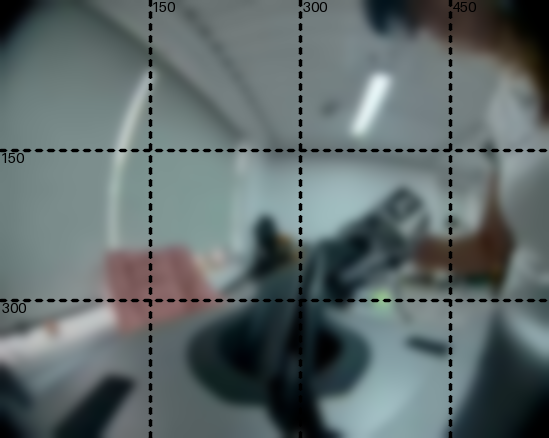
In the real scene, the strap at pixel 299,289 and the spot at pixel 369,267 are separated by 0.6 ft, point to point.
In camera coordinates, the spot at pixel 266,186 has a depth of 11.5 ft.
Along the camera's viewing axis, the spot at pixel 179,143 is 4.1 ft out.
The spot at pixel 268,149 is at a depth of 11.2 ft.
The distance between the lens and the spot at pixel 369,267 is 0.6 ft.
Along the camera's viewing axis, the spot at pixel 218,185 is 6.6 ft out.
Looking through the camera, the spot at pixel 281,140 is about 11.3 ft away.
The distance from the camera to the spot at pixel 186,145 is 4.5 ft.
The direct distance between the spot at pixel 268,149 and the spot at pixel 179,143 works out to 8.2 ft.
